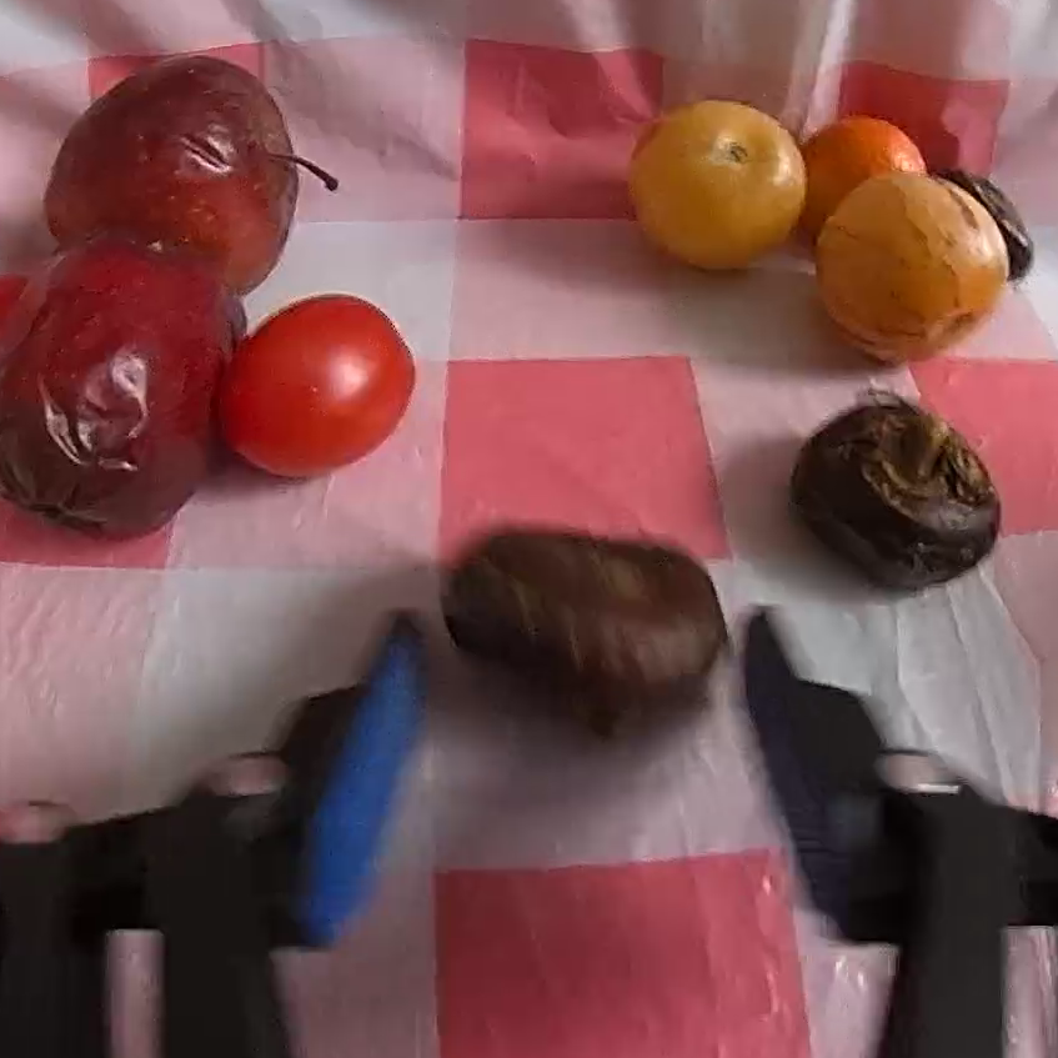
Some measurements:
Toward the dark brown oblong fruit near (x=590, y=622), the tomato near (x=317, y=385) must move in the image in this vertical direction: down.
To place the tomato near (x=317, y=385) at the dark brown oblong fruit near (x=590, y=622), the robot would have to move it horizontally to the right in the image.
